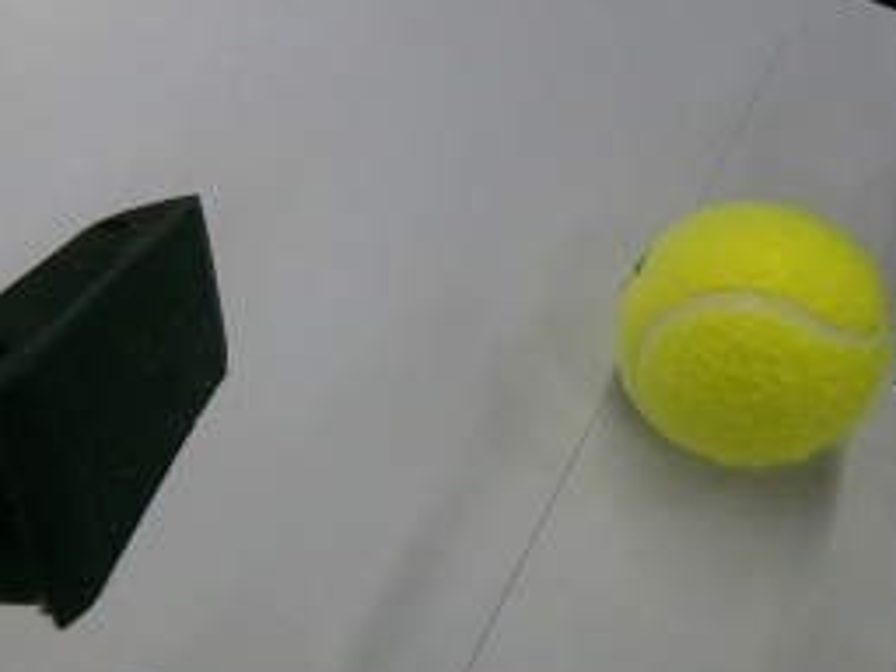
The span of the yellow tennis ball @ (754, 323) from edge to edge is 6.2 cm.
